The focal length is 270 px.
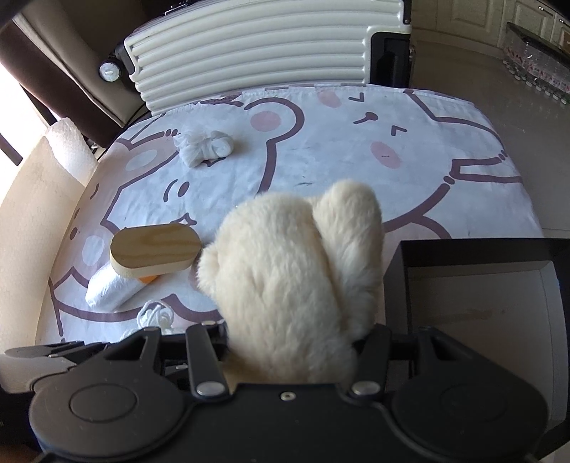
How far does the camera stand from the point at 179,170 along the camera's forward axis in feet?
1.104

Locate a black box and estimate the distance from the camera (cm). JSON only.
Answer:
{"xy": [481, 285], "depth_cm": 19.9}

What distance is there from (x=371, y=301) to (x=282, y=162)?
0.809 feet

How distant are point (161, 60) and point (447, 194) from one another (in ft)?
1.544

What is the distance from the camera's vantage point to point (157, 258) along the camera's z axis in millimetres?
221

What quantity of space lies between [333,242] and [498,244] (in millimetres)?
160

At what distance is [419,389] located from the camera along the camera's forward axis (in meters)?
0.052

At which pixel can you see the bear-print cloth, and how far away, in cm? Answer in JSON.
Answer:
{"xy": [320, 170], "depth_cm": 29.1}

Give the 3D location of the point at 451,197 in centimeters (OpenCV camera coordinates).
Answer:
(17.6, -5.4, 25.0)

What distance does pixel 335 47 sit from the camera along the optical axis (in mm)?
311

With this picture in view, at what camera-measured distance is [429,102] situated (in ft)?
1.056

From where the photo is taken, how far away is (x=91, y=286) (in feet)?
0.741

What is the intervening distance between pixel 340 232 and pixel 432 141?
286mm

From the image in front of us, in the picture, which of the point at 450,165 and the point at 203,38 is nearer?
the point at 450,165

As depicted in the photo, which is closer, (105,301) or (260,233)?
(260,233)

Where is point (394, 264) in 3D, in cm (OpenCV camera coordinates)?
(7.4, 1.2, 18.1)

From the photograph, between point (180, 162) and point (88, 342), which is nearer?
point (88, 342)

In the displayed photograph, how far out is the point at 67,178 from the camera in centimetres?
36.3

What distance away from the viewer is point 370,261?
3.82 inches

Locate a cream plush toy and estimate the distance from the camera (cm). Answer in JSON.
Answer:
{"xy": [295, 270], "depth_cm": 9.1}
